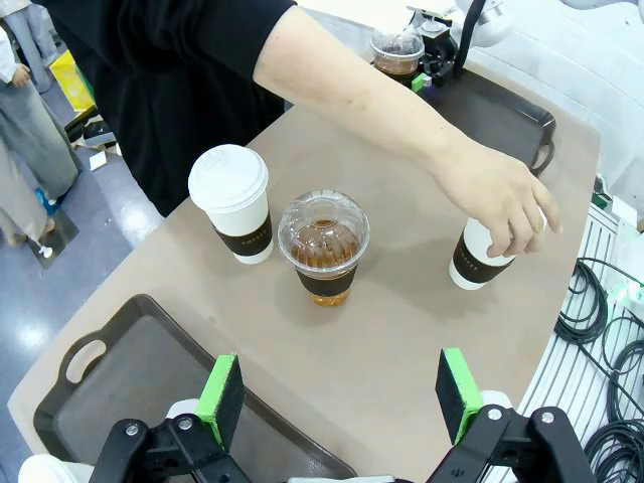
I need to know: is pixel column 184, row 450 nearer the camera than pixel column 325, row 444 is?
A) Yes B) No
A)
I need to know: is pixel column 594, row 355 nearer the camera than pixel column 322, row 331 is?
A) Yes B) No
B)
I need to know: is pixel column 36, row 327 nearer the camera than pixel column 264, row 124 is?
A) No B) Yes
A)
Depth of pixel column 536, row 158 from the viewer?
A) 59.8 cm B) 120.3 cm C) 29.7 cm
A)
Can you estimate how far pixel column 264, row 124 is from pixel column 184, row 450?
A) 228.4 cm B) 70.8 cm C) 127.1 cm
B)
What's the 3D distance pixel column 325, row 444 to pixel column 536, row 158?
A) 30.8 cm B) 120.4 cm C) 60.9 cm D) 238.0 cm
C)
